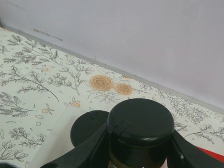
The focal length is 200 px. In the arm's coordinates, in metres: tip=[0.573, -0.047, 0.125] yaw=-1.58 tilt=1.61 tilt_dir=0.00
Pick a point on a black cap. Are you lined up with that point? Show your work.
Black cap: at (141, 121)
Spot straight below the gripper: (139, 128)
Error right in the picture ≈ -0.005 m
Error up in the picture ≈ -0.016 m (measured parallel to the ground, though from here the point appears above the landing spot)
Picture right, in the arm's axes = (cos(yaw), sin(yaw)) = (cos(-1.58), sin(-1.58)) = (-0.009, -1.000)
Picture up, in the arm's axes = (-sin(yaw), cos(yaw)) = (1.000, -0.009)
Move = error right × picture right + error up × picture up = -0.005 × (-0.009, -1.000) + (-0.016) × (1.000, -0.009) = (-0.016, 0.005) m
New position = tip + move = (0.573, -0.047) + (-0.016, 0.005) = (0.557, -0.042) m
Distance to move = √((-0.016)² + 0.005²) = 0.017 m
Lined up (within 0.02 m)? 0.017 < 0.02, so yes
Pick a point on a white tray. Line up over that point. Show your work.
White tray: at (57, 143)
Spot straight below the gripper: (139, 128)
Error right in the picture ≈ -0.081 m
Error up in the picture ≈ 0.045 m (measured parallel to the ground, though from here the point appears below the landing spot)
Picture right, in the arm's axes = (cos(yaw), sin(yaw)) = (cos(-1.58), sin(-1.58)) = (-0.009, -1.000)
Picture up, in the arm's axes = (-sin(yaw), cos(yaw)) = (1.000, -0.009)
Move = error right × picture right + error up × picture up = -0.081 × (-0.009, -1.000) + 0.045 × (1.000, -0.009) = (0.046, 0.081) m
New position = tip + move = (0.573, -0.047) + (0.046, 0.081) = (0.619, 0.034) m
Distance to move = √(0.046² + 0.081²) = 0.093 m
Lined up to begin with (within 0.02 m)? 0.093 ≥ 0.02, so no
